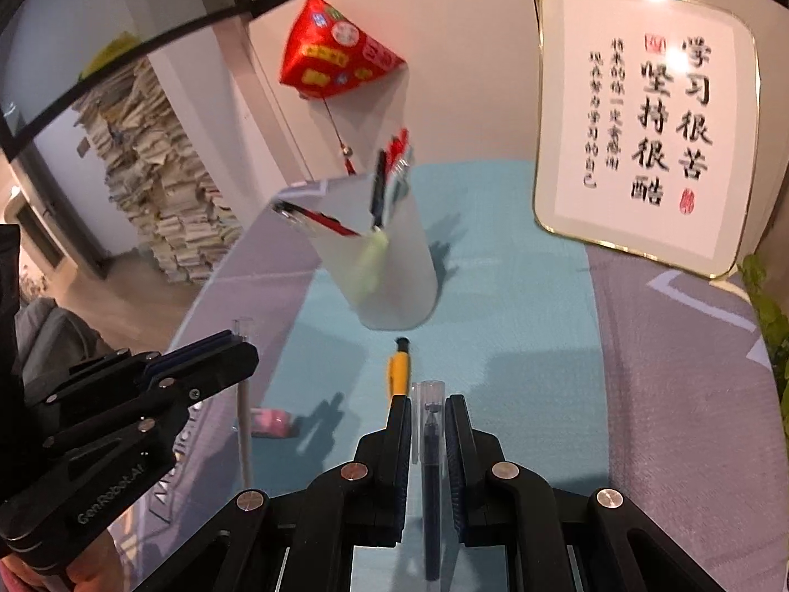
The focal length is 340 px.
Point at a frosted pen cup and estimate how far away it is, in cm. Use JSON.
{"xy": [384, 272], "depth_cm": 21.4}
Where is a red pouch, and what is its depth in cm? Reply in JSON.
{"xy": [332, 56], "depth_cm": 37.7}
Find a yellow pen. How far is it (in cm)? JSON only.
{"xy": [400, 362], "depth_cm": 23.5}
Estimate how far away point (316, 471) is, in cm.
20.3
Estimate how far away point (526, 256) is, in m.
0.278
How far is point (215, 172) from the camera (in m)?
0.665
